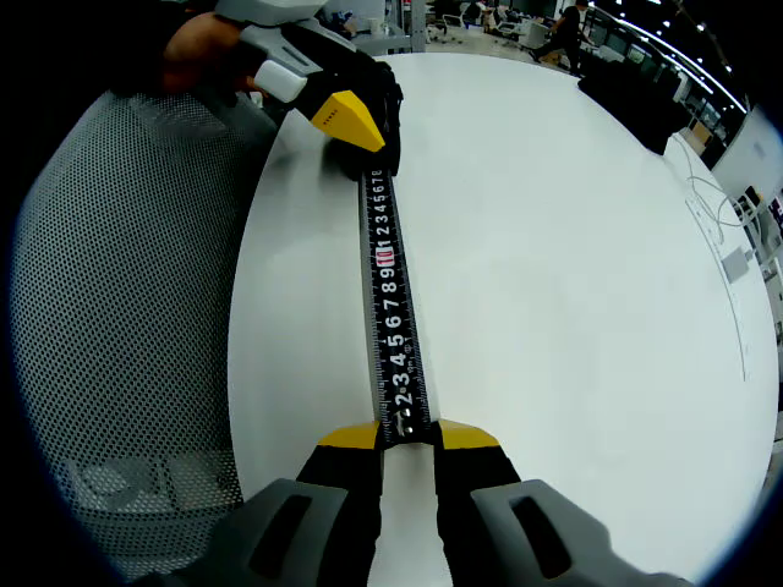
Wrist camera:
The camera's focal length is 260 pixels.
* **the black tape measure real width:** 24 millimetres
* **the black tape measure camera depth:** 130 millimetres
